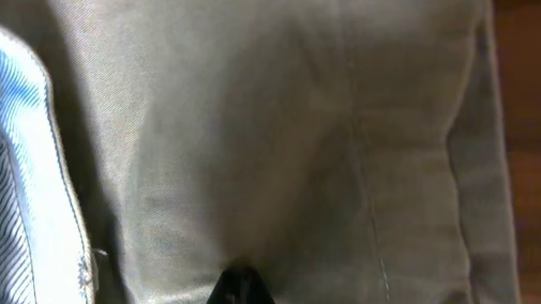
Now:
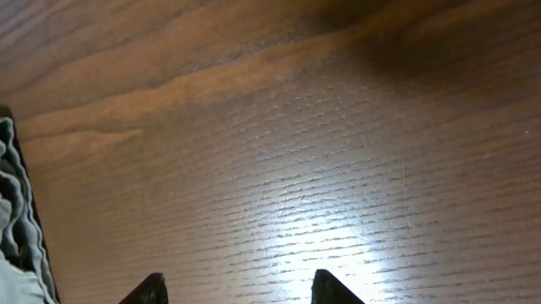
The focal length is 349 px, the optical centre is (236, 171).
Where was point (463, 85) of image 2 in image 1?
out of view
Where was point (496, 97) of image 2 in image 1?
out of view
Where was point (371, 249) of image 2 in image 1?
out of view
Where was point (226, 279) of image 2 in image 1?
out of view
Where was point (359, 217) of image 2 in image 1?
out of view
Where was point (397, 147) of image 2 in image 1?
out of view
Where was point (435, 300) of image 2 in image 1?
out of view
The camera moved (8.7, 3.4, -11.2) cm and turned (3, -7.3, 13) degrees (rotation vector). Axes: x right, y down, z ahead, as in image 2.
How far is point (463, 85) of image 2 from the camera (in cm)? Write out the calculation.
In image 1: out of view, so can't triangulate
Depth ≈ 13.7 cm
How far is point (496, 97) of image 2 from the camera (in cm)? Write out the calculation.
In image 1: out of view, so can't triangulate
Depth ≈ 13.4 cm
